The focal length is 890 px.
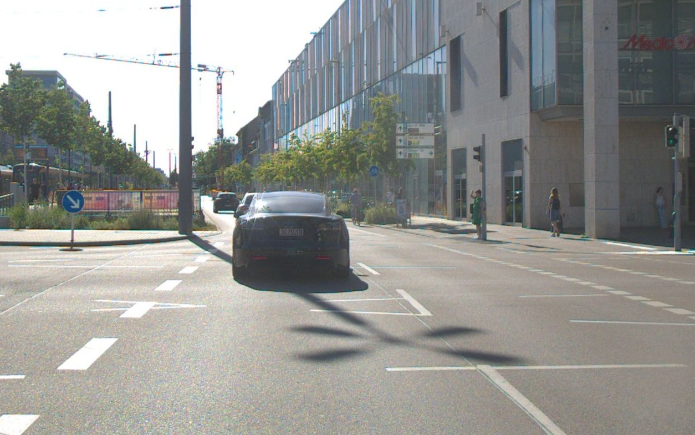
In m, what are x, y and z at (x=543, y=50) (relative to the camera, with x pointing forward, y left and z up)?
(35.73, -7.73, 6.27)

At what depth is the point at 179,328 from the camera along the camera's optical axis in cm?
951

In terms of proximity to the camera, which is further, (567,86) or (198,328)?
(567,86)

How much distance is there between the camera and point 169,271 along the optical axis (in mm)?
16538

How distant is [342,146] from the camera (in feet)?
186

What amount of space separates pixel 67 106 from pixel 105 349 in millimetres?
37998

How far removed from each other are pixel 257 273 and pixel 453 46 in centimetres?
3560

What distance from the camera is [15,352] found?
798cm

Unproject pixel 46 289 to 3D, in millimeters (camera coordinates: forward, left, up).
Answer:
(13183, 4510, -1026)

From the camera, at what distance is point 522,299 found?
12.2 m

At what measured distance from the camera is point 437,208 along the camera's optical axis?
2018 inches

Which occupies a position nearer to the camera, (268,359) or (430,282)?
(268,359)

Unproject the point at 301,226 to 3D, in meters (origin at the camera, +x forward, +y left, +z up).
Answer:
(13.96, 0.72, -0.13)

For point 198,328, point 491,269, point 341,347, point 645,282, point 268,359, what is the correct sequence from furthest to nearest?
point 491,269 → point 645,282 → point 198,328 → point 341,347 → point 268,359

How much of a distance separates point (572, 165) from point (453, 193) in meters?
11.0

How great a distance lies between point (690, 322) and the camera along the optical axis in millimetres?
10414

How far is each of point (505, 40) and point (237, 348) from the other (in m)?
33.9

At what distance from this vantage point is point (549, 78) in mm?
35235

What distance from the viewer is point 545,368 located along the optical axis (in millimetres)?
7639

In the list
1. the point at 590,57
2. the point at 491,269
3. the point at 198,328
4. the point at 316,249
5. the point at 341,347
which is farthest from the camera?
the point at 590,57

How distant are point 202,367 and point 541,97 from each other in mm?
30181

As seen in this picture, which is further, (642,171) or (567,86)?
(642,171)

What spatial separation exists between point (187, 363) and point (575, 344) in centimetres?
378
